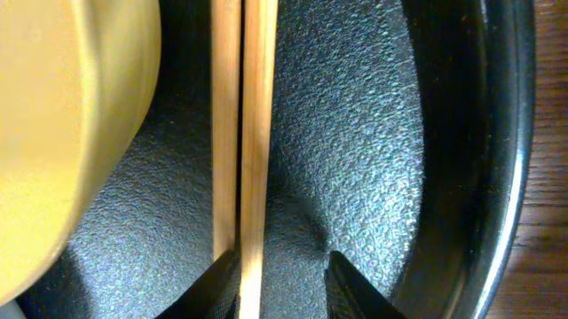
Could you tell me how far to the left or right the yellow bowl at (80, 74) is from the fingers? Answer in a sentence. The lateral offset of the yellow bowl at (80, 74) from the gripper fingertips is 3.0 centimeters left.
